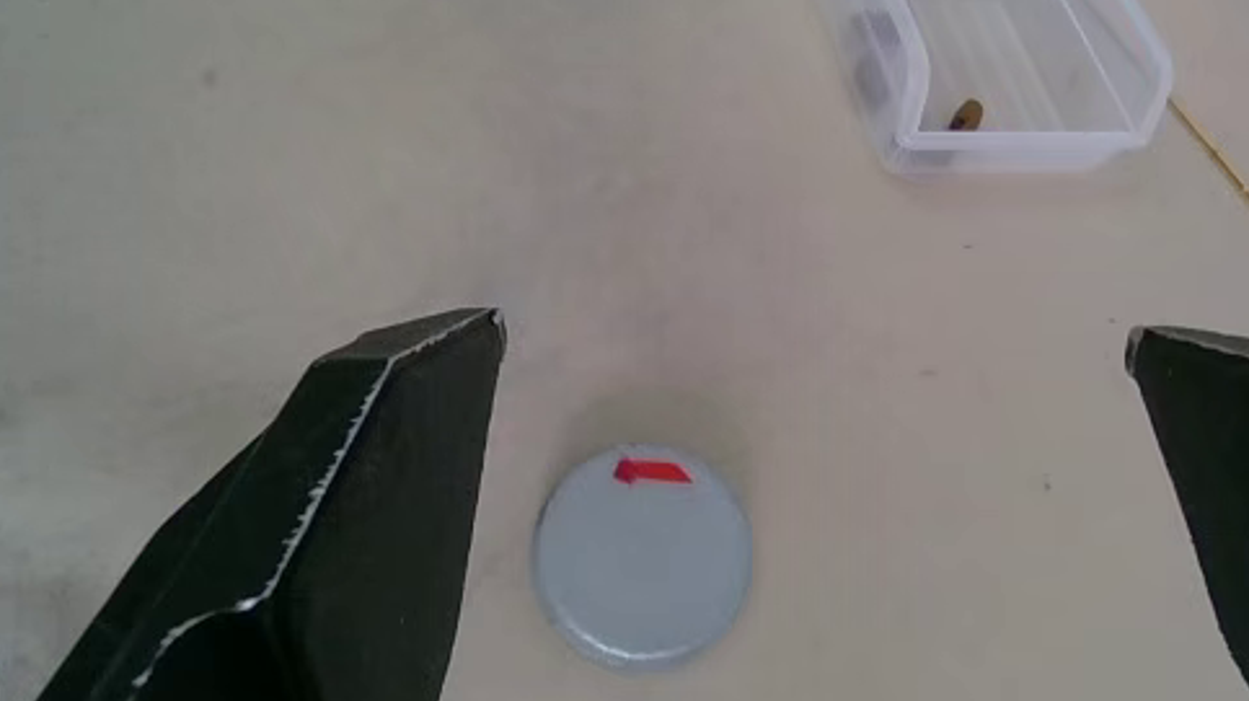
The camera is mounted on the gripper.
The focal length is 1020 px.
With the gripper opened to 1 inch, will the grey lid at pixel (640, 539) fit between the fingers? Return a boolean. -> false
